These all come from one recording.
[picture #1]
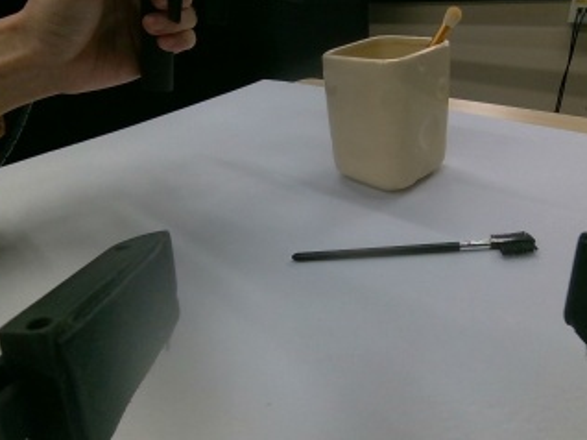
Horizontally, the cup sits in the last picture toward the right.
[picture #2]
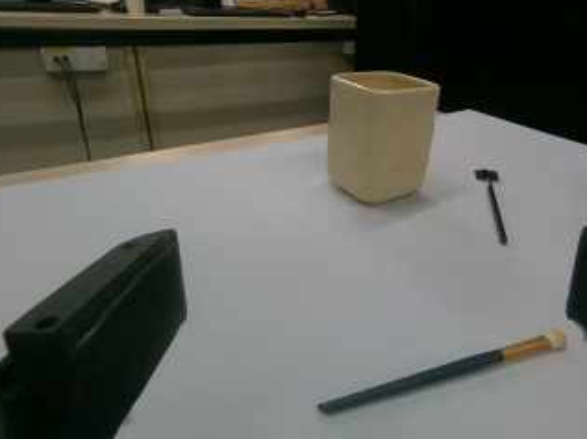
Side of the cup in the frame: right.
